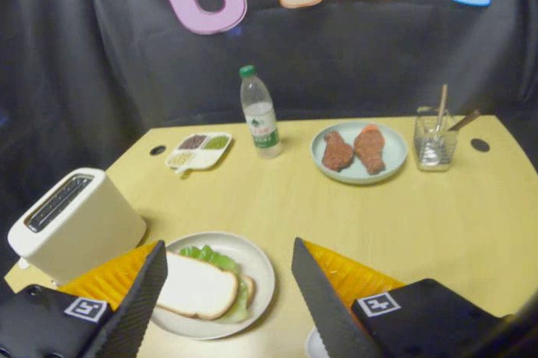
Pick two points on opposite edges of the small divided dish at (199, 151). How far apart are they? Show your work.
Actual span ≈ 16.3 cm
Opposite edges: (167, 156), (228, 148)
Span in the image = √((228 - 167)² + (156 - 148)²) = 62 px
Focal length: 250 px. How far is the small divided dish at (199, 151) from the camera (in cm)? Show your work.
Depth = focal length × actual span / span in the image = 250 × 16.3 / 62 = 65.7 cm
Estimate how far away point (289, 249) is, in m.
0.35
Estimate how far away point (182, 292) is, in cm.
27.7
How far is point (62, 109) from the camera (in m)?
0.76
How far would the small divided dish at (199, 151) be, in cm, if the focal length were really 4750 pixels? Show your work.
Depth = focal length × actual span / span in the image = 4750 × 16.3 / 62 = 1248.8 cm
